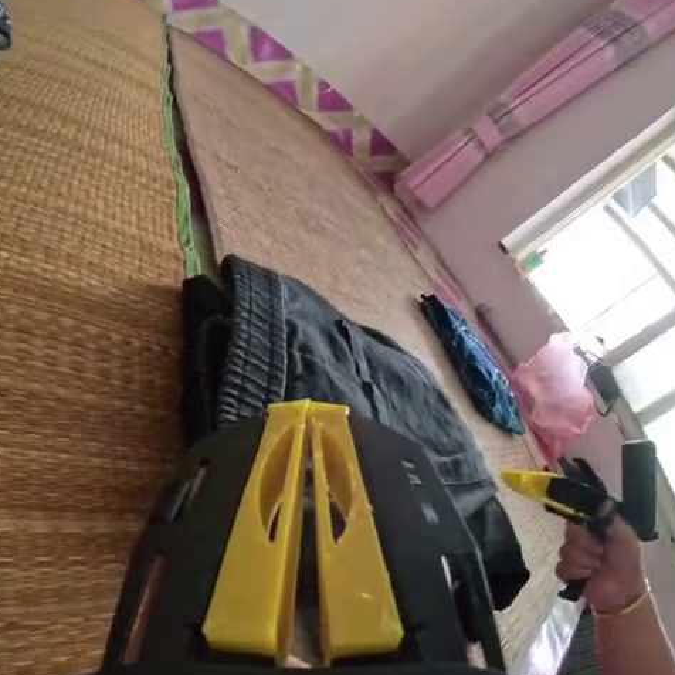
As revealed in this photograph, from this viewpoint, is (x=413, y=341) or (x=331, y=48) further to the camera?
(x=331, y=48)

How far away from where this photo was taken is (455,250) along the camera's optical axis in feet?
8.041

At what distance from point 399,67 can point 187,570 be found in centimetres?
264.9

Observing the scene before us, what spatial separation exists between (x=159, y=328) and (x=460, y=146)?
248.6 centimetres

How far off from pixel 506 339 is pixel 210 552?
7.629 feet

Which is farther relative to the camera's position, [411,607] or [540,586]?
[540,586]

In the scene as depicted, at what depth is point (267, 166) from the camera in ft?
3.060

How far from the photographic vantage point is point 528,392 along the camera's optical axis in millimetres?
1591

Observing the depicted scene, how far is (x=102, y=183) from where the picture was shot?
386mm

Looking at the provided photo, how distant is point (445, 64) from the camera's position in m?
2.144

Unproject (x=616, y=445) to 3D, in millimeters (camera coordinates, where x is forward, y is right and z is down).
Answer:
(1782, 1486, 510)

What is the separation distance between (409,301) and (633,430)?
1.620 meters

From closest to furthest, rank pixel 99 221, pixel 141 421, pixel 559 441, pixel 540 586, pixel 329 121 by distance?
pixel 141 421, pixel 99 221, pixel 540 586, pixel 559 441, pixel 329 121

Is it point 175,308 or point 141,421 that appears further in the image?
point 175,308

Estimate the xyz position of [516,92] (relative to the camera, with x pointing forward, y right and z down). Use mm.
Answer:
(2130, 1100, -1532)

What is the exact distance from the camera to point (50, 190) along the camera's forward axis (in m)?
0.318

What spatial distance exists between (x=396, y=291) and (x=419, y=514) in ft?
3.382

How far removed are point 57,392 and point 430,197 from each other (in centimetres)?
261.0

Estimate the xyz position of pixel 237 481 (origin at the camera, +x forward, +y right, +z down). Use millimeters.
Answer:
(88, -23, 33)

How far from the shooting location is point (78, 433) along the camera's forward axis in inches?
8.44

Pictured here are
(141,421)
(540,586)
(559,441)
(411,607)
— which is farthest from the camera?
(559,441)

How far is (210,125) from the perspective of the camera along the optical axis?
0.834m

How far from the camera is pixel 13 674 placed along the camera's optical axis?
100 millimetres
